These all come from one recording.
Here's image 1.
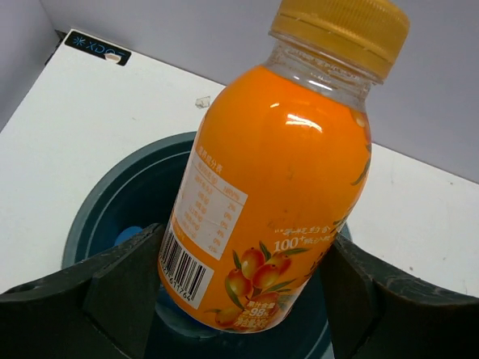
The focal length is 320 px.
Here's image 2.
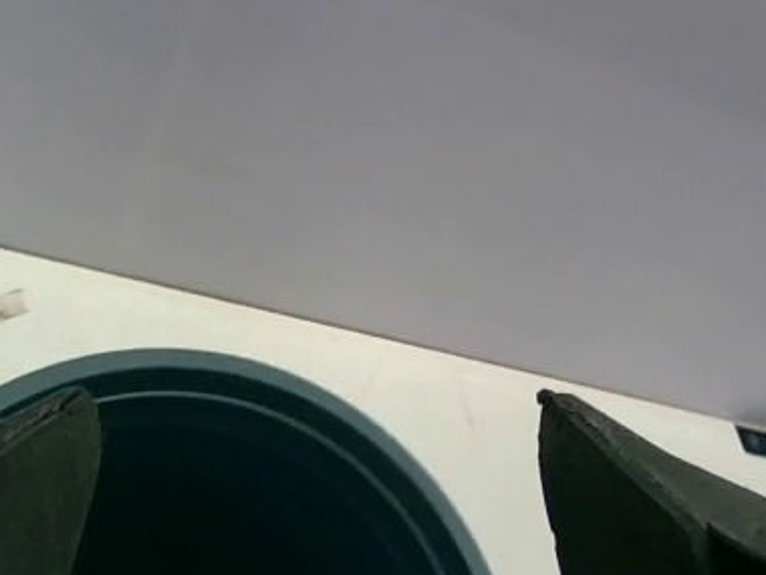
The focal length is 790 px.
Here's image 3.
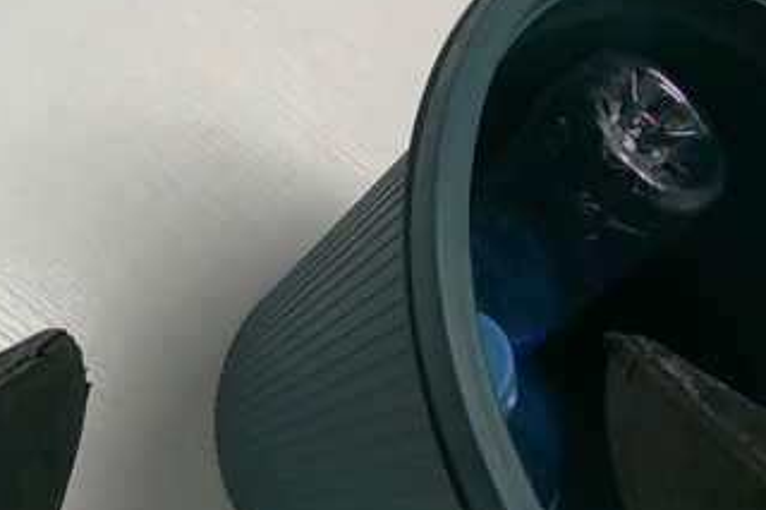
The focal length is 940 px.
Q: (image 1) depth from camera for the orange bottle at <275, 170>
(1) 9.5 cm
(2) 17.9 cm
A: (1) 9.5 cm
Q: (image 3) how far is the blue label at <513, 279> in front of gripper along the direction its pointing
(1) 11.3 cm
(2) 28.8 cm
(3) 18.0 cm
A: (1) 11.3 cm
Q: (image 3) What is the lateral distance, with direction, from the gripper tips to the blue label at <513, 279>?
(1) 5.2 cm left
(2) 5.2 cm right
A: (2) 5.2 cm right
